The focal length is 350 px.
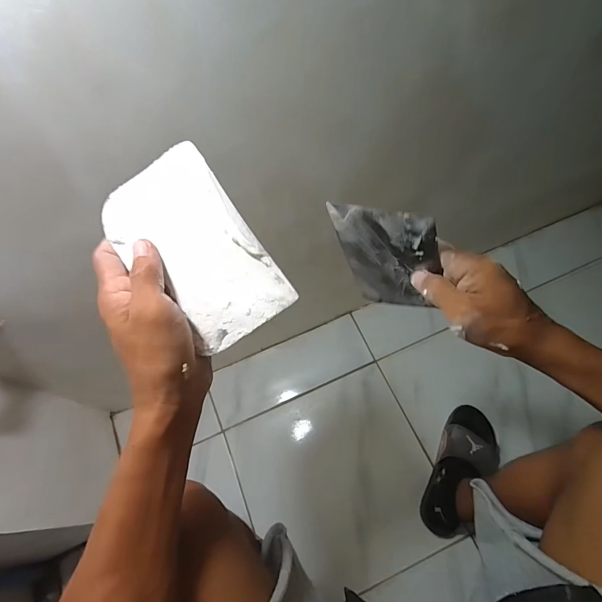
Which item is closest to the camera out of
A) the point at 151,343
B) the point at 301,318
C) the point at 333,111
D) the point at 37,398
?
the point at 151,343

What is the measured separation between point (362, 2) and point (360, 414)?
71.3 centimetres

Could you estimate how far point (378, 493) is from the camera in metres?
0.707

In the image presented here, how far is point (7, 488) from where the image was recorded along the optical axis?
0.508 metres

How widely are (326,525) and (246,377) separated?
366 mm

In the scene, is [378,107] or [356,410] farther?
[356,410]

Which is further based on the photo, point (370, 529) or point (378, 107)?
point (370, 529)

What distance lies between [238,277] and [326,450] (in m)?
0.620

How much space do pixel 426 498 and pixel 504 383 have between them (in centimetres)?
30.4

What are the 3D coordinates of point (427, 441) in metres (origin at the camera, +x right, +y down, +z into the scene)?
(0.287, 0.319, 0.762)

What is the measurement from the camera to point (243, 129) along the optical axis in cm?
45.4

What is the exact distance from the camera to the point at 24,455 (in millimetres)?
551

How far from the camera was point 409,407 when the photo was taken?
0.791m

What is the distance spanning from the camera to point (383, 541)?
2.171ft

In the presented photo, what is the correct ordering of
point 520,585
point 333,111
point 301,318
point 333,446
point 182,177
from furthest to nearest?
point 301,318
point 333,446
point 333,111
point 520,585
point 182,177

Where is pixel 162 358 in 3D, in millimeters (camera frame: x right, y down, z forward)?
(-94, 40, 244)

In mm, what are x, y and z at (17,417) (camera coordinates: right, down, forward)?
(-448, 187, 576)

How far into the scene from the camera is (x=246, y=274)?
27.7 centimetres

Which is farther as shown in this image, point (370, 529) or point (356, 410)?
point (356, 410)

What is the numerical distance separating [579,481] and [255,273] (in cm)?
36.8

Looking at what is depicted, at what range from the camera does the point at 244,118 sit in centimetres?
44.8

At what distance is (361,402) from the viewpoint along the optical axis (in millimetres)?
804

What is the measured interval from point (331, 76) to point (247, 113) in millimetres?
115
